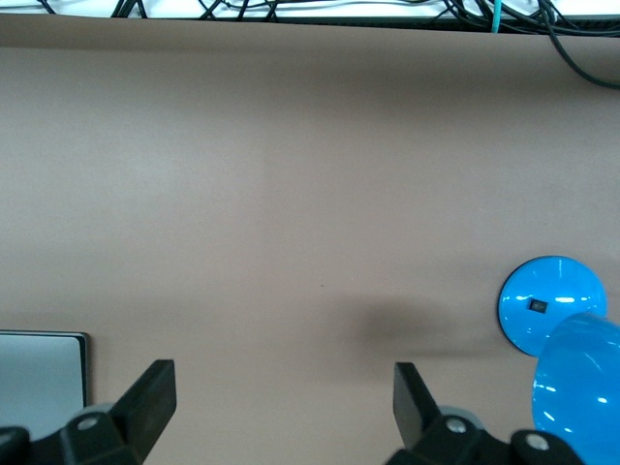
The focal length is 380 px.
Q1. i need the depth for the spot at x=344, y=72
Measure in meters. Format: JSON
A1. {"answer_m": 0.499}

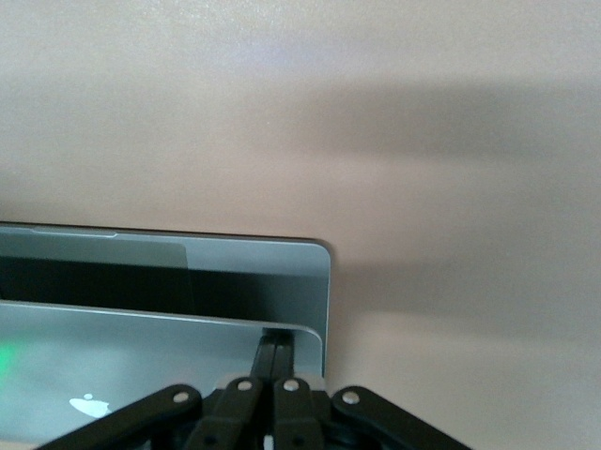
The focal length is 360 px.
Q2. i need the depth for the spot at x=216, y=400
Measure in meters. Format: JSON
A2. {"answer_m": 0.114}

